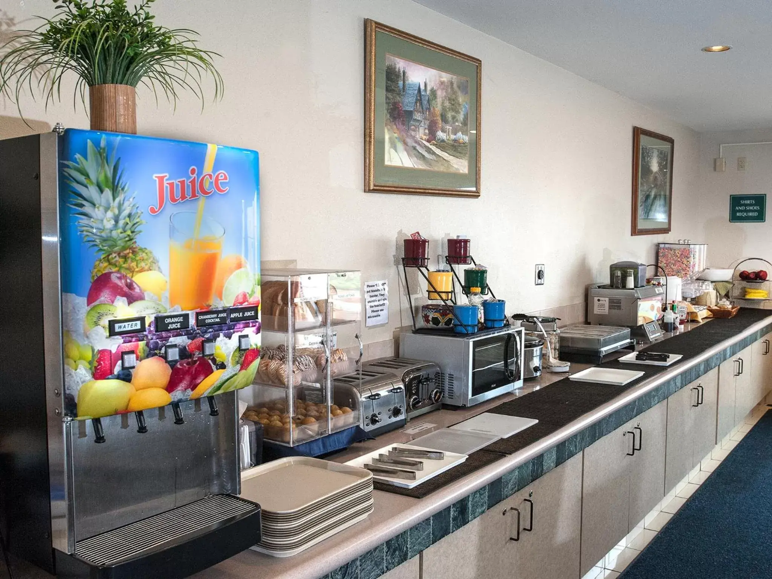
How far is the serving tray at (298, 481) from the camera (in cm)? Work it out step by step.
Edges: (241, 496), (371, 476)
Real size ≈ 28.8 cm
Apparent size = sqrt((371 - 241)^2 + (496 - 476)^2) = 132 px
Focal length ≈ 710 px
Distance = focal length * real size / apparent size = 710 * 28.8 / 132 = 154.9 cm
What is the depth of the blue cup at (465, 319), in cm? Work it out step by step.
Edges: (465, 305), (465, 334)
Real size ≈ 10.9 cm
Apparent size = 334 - 305 = 29 px
Distance = focal length * real size / apparent size = 710 * 10.9 / 29 = 266.9 cm
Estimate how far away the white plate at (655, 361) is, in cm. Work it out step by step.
Edges: (621, 356), (677, 361)
Real size ≈ 26.9 cm
Apparent size = sqrt((677 - 621)^2 + (361 - 356)^2) = 56 px
Distance = focal length * real size / apparent size = 710 * 26.9 / 56 = 341.1 cm
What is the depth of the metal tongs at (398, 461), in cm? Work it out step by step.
Edges: (374, 459), (422, 468)
Real size ≈ 13.1 cm
Apparent size = sqrt((422 - 374)^2 + (468 - 459)^2) = 49 px
Distance = focal length * real size / apparent size = 710 * 13.1 / 49 = 189.8 cm
